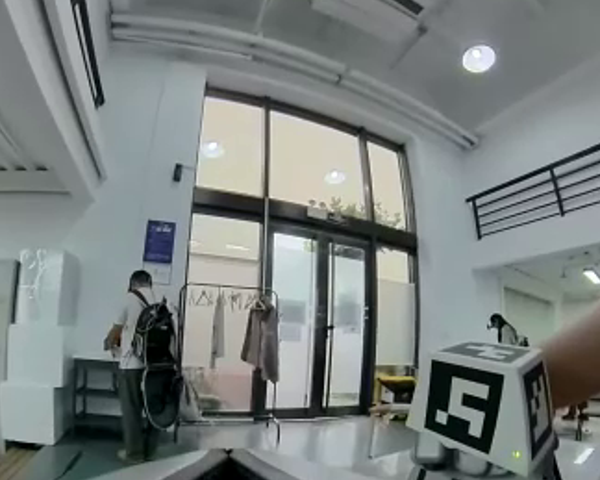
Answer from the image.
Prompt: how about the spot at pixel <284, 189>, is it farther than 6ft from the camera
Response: Yes

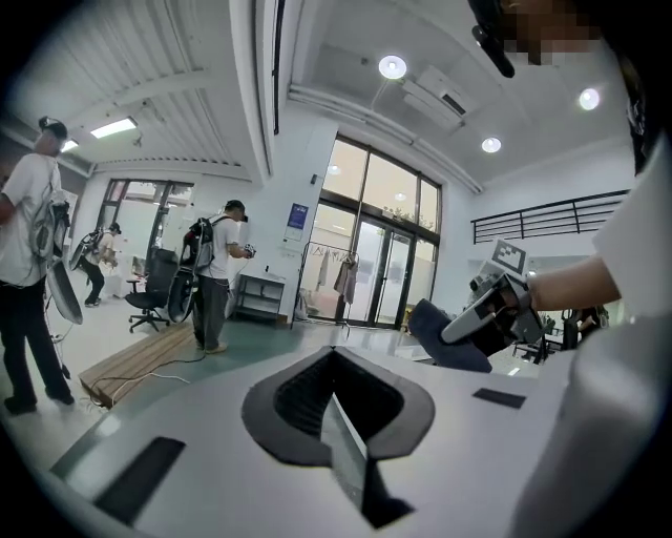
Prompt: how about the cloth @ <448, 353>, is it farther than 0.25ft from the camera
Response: Yes

